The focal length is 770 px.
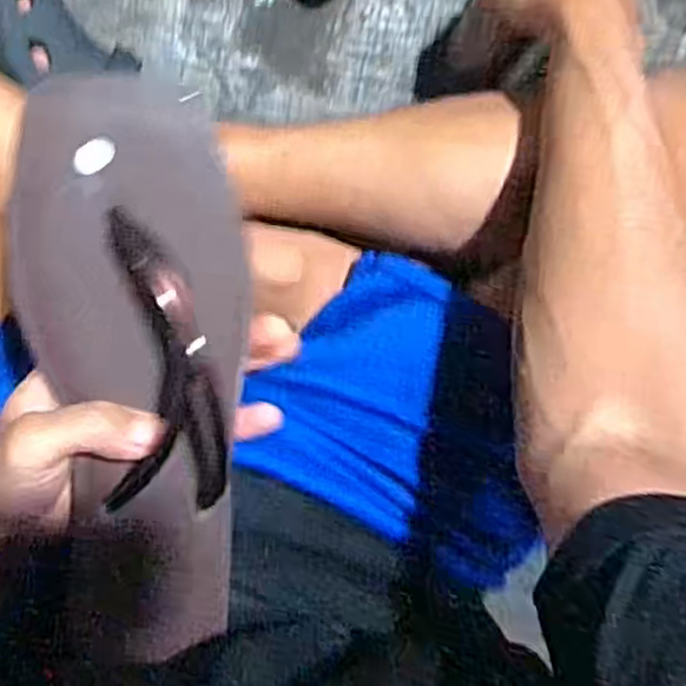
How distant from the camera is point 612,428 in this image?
0.35m

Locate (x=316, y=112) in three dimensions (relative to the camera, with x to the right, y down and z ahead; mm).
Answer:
(-23, -176, 575)

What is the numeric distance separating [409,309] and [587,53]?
0.17 meters

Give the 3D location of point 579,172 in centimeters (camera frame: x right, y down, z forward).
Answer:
(10.5, -8.4, 39.6)

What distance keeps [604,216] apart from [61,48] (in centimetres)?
32.4

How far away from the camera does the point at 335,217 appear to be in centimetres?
50.0

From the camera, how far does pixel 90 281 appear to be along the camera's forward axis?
29.8cm

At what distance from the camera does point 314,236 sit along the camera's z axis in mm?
527

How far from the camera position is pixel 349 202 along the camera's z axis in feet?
1.62

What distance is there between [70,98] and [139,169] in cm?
3.8

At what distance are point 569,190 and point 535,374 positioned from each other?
0.09m

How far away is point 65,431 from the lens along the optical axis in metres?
0.29

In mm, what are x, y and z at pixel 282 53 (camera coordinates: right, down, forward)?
(-47, -219, 561)

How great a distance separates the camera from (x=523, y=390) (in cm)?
37.1

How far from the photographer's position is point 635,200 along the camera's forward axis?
390 millimetres

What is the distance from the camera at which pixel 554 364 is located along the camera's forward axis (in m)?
0.36
